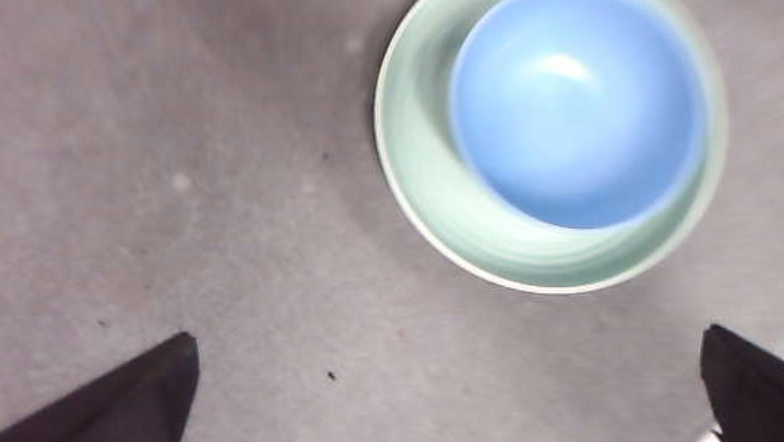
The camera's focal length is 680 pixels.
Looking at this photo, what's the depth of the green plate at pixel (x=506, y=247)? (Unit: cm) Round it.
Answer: As far as I can tell, the green plate is 39 cm from the camera.
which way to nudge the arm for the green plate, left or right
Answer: To line up with the green plate, the gripper must shift right.
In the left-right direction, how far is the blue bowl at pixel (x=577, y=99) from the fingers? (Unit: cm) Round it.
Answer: The side-to-side move that centers the gripper on the blue bowl is 7 cm right.
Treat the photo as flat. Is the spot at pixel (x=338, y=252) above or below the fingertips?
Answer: In the photo, the spot at pixel (x=338, y=252) is above the fingertips.
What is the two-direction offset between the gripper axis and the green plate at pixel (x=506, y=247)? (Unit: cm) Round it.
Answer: The in-plane displacement from the gripper axis to the green plate at pixel (x=506, y=247) amounts to 3 cm right and 10 cm down.
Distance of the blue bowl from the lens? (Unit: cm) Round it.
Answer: In camera coordinates, the blue bowl has a depth of 41 cm.
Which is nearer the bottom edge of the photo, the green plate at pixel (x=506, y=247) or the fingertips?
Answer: The fingertips are nearer the bottom of the photo than the green plate at pixel (x=506, y=247).
